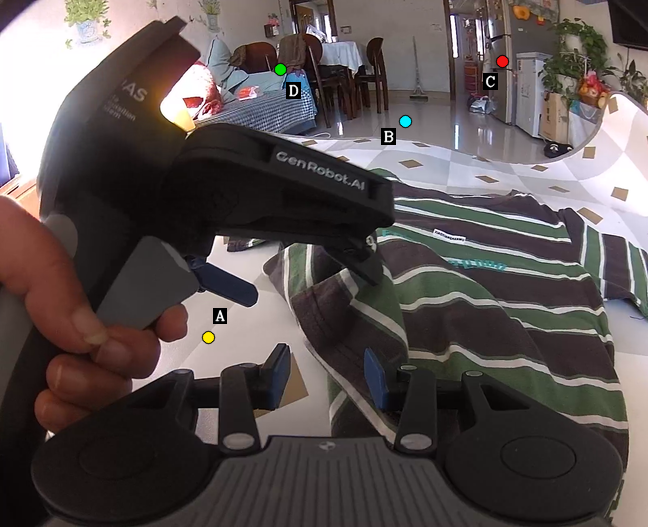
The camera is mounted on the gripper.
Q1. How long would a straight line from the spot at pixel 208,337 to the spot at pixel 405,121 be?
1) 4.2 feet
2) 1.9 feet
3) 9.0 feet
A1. 3

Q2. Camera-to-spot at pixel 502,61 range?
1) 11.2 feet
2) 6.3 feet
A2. 2

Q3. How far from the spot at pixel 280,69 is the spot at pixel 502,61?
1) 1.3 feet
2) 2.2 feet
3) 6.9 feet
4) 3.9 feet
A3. 3

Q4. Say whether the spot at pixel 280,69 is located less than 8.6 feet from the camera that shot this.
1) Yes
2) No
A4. 1

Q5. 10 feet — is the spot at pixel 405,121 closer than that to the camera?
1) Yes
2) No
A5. 1

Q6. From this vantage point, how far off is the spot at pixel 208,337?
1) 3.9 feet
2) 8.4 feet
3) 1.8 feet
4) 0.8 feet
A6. 4

